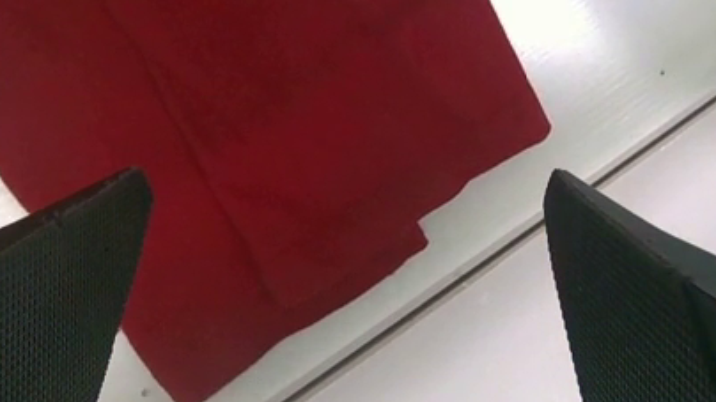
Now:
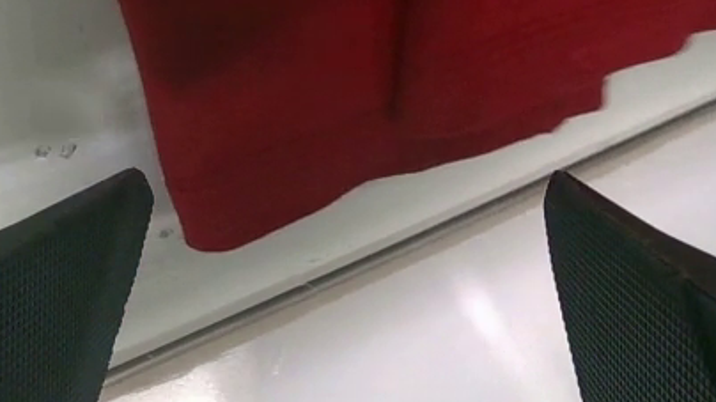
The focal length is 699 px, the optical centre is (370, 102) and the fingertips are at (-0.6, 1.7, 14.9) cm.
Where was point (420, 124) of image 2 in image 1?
[290, 295]
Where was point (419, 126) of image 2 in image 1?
[289, 296]
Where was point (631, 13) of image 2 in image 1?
[403, 185]
